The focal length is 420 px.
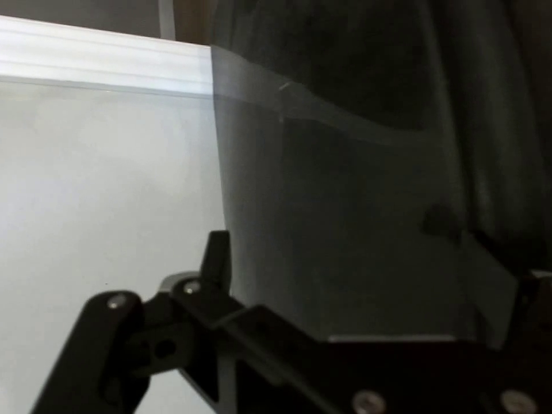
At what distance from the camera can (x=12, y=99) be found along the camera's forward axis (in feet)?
1.261

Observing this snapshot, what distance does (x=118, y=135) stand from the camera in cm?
42.8

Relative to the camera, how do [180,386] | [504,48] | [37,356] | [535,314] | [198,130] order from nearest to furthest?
[535,314] < [504,48] < [37,356] < [180,386] < [198,130]

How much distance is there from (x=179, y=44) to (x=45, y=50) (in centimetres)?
13.6

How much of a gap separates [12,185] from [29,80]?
3.93 inches

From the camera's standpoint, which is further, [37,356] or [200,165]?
[200,165]

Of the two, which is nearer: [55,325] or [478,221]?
[478,221]

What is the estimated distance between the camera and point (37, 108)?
1.292 ft

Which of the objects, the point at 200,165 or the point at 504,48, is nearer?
the point at 504,48

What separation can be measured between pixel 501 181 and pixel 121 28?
7.924 ft

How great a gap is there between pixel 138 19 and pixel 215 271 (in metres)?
2.465

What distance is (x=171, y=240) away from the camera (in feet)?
1.452

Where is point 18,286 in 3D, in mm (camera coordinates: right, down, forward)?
(-228, 70, 370)

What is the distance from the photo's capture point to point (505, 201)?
0.152 metres

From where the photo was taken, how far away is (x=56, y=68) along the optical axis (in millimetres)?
398

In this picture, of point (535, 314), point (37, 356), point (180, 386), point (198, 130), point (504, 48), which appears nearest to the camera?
point (535, 314)

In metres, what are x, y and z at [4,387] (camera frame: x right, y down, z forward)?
(-0.230, 0.153, 0.353)

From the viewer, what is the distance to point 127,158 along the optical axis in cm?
43.0

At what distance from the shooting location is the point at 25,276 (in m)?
0.374

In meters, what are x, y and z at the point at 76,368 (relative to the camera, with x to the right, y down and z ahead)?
(-0.040, 0.033, 0.084)

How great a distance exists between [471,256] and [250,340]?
0.099m

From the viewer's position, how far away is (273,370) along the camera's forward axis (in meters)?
0.080

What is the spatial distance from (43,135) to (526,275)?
16.01 inches
